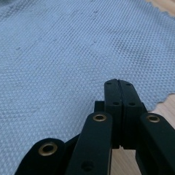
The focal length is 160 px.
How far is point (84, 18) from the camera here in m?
0.180

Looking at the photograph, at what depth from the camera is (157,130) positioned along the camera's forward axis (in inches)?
2.41

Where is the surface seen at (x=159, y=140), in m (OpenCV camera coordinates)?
(0.027, 0.020, 0.056)

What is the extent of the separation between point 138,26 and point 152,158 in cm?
14.8

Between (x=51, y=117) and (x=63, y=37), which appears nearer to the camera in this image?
(x=51, y=117)

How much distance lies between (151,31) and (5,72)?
0.481 feet

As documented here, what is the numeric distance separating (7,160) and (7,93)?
4.9cm

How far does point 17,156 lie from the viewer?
3.72 inches

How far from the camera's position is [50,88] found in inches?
4.92

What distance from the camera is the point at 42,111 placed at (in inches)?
4.30

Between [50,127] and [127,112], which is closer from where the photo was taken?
[127,112]

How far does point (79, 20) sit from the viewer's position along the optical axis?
17.9cm

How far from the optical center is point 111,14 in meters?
0.181

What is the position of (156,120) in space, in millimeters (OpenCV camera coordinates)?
(31, 15, 69)

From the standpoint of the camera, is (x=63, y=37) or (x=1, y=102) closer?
(x=1, y=102)

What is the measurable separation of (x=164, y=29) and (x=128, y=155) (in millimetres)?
137

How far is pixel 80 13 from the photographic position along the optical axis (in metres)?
0.185

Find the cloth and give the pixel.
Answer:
[60,54]
